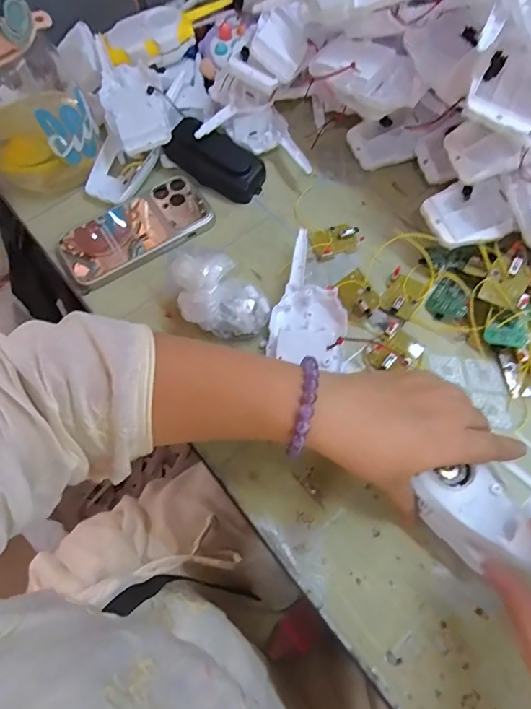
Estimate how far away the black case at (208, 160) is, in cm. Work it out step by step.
Opposite edges: (173, 130), (260, 192)
Actual size ≈ 11.1 cm
Size in the image = sqrt((260 - 173)^2 + (192 - 130)^2) = 107 px
Focal length ≈ 420 px
Depth = focal length * actual size / size in the image = 420 * 11.1 / 107 = 43.6 cm
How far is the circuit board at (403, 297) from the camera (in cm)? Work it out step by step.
Opposite edges: (414, 278), (391, 315)
Actual size ≈ 3.9 cm
Size in the image = sqrt((414 - 391)^2 + (315 - 278)^2) = 44 px
Depth = focal length * actual size / size in the image = 420 * 3.9 / 44 = 37.2 cm
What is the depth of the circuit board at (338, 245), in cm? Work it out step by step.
Opposite edges: (310, 248), (359, 233)
Actual size ≈ 4.9 cm
Size in the image = sqrt((359 - 310)^2 + (248 - 233)^2) = 51 px
Depth = focal length * actual size / size in the image = 420 * 4.9 / 51 = 40.4 cm
